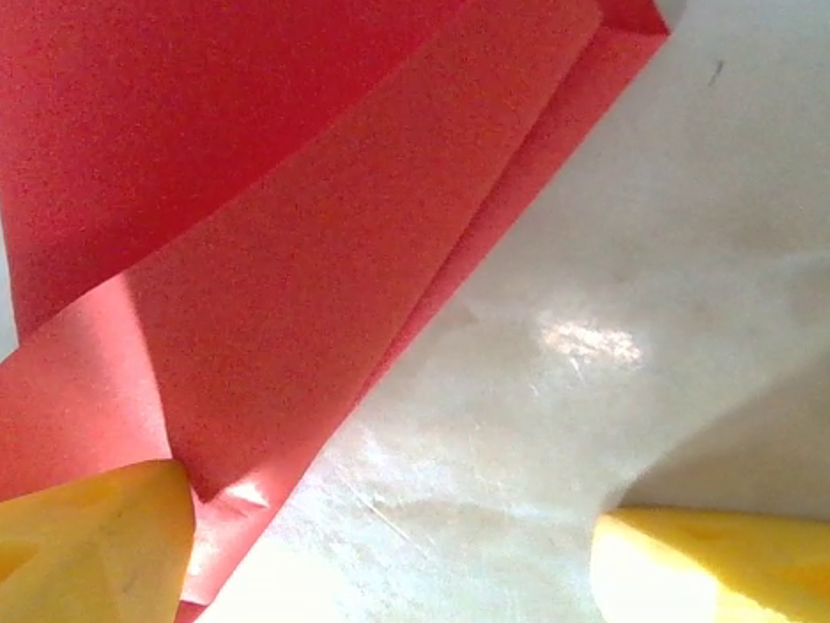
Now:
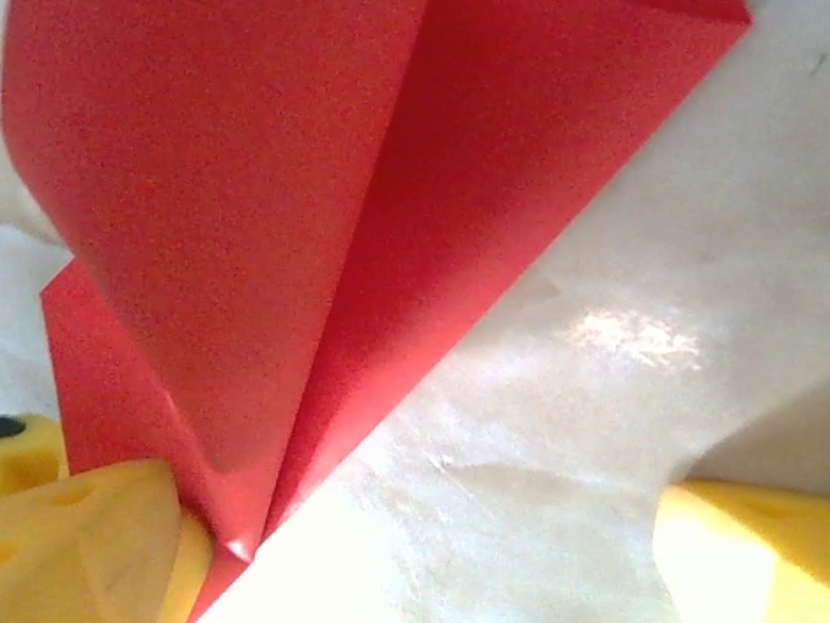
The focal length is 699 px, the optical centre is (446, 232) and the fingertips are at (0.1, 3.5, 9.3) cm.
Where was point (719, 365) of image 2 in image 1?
[643, 387]
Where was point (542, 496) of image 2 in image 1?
[477, 532]
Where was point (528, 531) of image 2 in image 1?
[466, 569]
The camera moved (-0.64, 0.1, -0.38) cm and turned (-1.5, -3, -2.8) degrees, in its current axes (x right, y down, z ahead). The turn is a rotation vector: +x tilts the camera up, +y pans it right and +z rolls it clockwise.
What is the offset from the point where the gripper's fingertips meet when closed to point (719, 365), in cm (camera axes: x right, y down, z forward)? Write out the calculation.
Same point in image 1: (643, 387)
Lens distortion: small
Without the rotation = (643, 387) rotated by (1.5, 3, 2.8) degrees = (674, 381)
Parallax in x = 674 - 719 = -45 px
Pixels from centre = 674 - 446 = 228 px
Depth = (focal length · move right - pixels from centre · move ahead) / parallax = (699 · (-0.64) - 228 · (-0.38)) / (-45) = (-447.36 - (-86.64)) / (-45) = -360.72 / (-45) = 8.0 cm
Right of the camera = (x - centre x) · depth / focal length = (719 - 446) · 8.0 / 699 = 3.1 cm
Down from the camera = (y - centre y) · depth / focal length = (365 - 232) · 8.0 / 699 = 1.5 cm
From the fingertips = (right, down, depth) - fingertips = (3.1, 1.5, 8.0) - (0.1, 3.5, 9.3) = (3.0, -2.0, -1.3) cm
Between the fingers? no
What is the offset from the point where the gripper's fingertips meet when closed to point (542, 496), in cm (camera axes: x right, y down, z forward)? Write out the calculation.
Same point in image 1: (477, 532)
Lens distortion: small
Without the rotation = (477, 532) rotated by (1.5, 3, 2.8) degrees = (499, 513)
Parallax in x = 499 - 542 = -43 px
Pixels from centre = 499 - 446 = 53 px
Depth = (focal length · move right - pixels from centre · move ahead) / parallax = (699 · (-0.64) - 53 · (-0.38)) / (-43) = (-447.36 - (-20.14)) / (-43) = -427.22 / (-43) = 9.9 cm
Right of the camera = (x - centre x) · depth / focal length = (542 - 446) · 9.9 / 699 = 1.4 cm
Down from the camera = (y - centre y) · depth / focal length = (496 - 232) · 9.9 / 699 = 3.7 cm
From the fingertips = (right, down, depth) - fingertips = (1.4, 3.7, 9.9) - (0.1, 3.5, 9.3) = (1.3, 0.2, 0.6) cm
Between the fingers? yes
